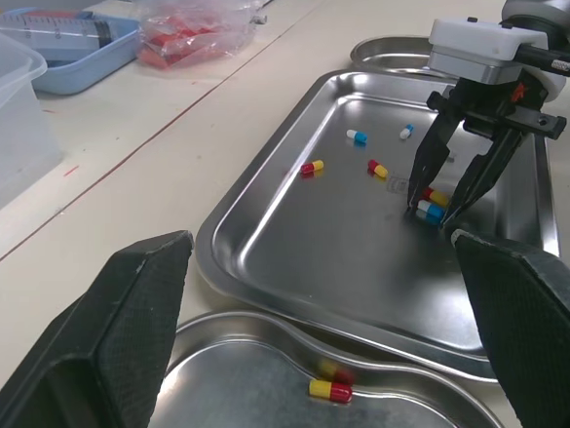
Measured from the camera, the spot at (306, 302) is 225 mm away.
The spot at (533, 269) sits 68 mm from the camera.
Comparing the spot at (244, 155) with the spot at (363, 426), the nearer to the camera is the spot at (363, 426).
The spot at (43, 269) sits 254 mm from the camera.
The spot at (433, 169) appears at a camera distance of 268 mm.
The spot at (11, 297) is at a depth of 238 mm.
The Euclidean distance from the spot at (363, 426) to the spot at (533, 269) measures 141 mm.
